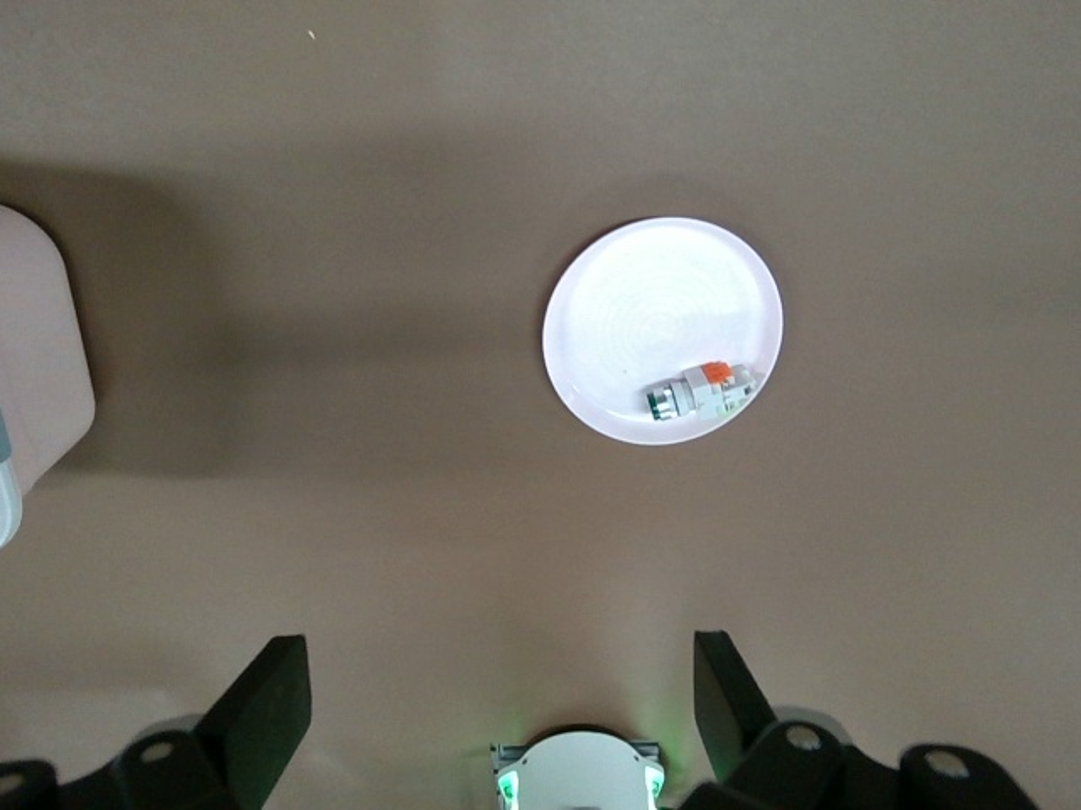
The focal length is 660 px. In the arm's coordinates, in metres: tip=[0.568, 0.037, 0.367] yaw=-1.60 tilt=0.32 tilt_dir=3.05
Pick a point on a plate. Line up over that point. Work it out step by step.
Plate: pixel (666, 296)
Going straight down, the gripper lands at: (533, 279)
Gap right in the picture ≈ 0.102 m
Gap up in the picture ≈ -0.013 m
Picture right, in the arm's axes = (cos(yaw), sin(yaw)) = (cos(-1.60), sin(-1.60)) = (-0.029, -1.000)
Picture up, in the arm's axes = (-sin(yaw), cos(yaw)) = (1.000, -0.029)
Move = gap right * picture right + gap up * picture up = 0.102 * (-0.029, -1.000) + (-0.013) * (1.000, -0.029) = (-0.016, -0.102) m
New position = tip + move = (0.568, 0.037) + (-0.016, -0.102) = (0.552, -0.065) m
Distance to move = sqrt((-0.016)^2 + (-0.102)^2) = 0.103 m
Lined up before the move (within 0.02 m)? 0.103 >= 0.02, so no
